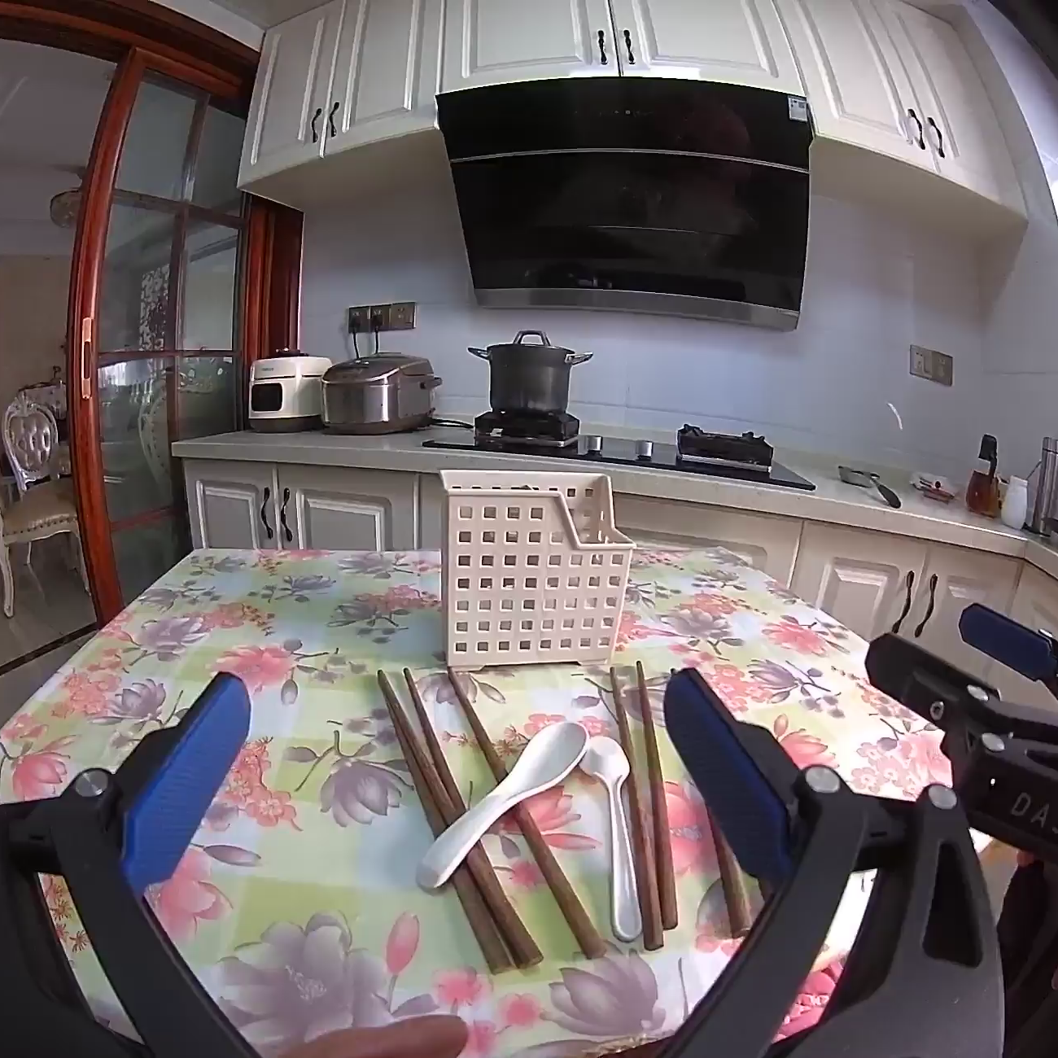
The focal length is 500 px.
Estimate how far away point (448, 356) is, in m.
1.51
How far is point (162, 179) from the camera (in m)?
1.08
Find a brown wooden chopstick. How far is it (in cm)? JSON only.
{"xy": [588, 938], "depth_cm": 16.4}
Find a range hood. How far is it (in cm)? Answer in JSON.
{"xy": [597, 192], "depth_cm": 98.9}
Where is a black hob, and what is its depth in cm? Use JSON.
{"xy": [647, 456], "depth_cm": 90.7}
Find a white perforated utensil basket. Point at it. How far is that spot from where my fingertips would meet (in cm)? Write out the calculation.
Where the fingertips would meet: at (456, 666), depth ≈ 13.1 cm
White perforated utensil basket: at (534, 553), depth ≈ 36.7 cm
Forward = object depth − fingertip depth = 36.7 − 13.1 = 23.6 cm
Right of the fingertips ≈ 5.7 cm
Down from the fingertips ≈ -2.2 cm
Total distance = √(forward² + right² + down²) = √(23.6² + 5.7² + (-2.2)²) = 24.4 cm
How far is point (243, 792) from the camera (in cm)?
25.0
